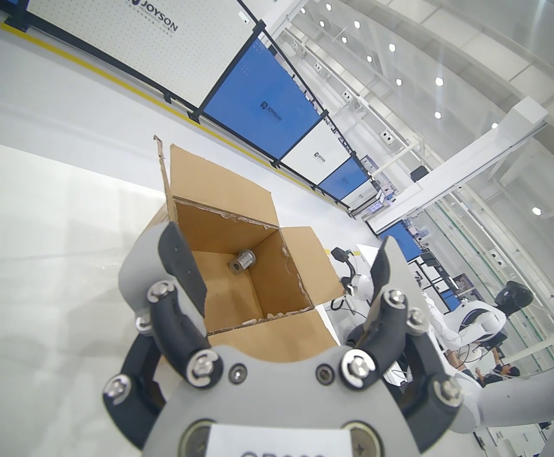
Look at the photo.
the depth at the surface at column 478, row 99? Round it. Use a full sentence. From where the picture was taken, the surface at column 478, row 99 is about 4.2 m away.
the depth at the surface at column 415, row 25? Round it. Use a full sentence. From where the picture was taken, the surface at column 415, row 25 is about 4.0 m away.
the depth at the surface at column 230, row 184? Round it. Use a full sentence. From where the picture was taken, the surface at column 230, row 184 is about 0.5 m away.
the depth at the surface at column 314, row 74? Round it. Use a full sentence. From where the picture was taken, the surface at column 314, row 74 is about 5.3 m away.
